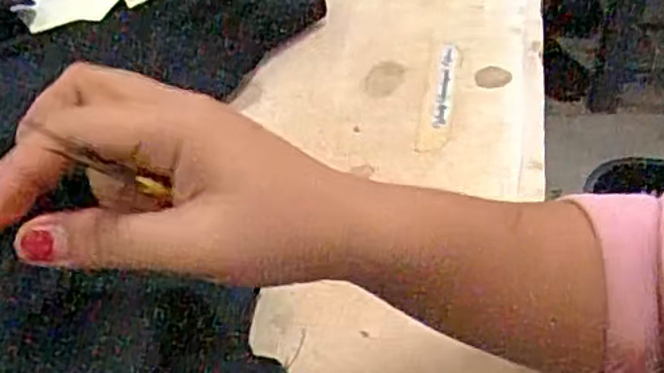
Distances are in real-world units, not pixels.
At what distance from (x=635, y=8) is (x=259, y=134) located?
4.552 ft

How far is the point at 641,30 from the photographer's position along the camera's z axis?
1.504 m

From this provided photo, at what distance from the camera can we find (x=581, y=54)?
4.986 ft

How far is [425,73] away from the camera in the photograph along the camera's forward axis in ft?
1.887

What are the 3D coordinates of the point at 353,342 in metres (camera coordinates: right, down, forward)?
(0.012, 0.088, 0.433)

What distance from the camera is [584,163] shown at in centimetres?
150.9

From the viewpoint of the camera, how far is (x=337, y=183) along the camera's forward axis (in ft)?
0.978

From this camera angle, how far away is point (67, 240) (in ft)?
0.841

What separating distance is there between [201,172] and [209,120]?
24 millimetres

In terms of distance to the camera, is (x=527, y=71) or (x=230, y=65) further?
(x=230, y=65)

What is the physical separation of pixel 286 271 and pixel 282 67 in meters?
0.346

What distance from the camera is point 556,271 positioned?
0.332 metres

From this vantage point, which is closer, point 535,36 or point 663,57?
point 535,36

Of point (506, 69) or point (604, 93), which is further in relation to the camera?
point (604, 93)

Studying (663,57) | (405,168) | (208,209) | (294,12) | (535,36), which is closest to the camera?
(208,209)

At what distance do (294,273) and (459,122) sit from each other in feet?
0.937

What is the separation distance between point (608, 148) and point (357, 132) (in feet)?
3.660

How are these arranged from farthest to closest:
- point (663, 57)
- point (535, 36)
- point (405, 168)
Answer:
point (663, 57) → point (535, 36) → point (405, 168)

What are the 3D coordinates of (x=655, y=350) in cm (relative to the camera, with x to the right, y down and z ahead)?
(14.8, 7.5, 33.8)

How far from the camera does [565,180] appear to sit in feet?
4.965

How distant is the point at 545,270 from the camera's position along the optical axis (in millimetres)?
330

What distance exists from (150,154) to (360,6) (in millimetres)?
409

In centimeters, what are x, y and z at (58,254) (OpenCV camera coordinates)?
(-8.7, 2.2, 25.7)
